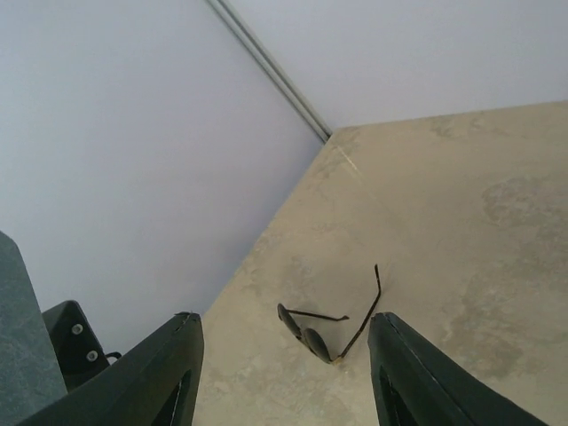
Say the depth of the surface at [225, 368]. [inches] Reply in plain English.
23.8 in from the camera.
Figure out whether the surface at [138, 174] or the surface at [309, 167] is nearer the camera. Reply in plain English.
The surface at [138, 174], by the look of it.
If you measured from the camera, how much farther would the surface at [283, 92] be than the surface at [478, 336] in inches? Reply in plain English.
18.6 in, approximately.
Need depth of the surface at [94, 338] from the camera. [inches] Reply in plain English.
I'd say 10.2 in.
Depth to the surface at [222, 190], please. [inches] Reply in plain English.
Approximately 31.4 in.
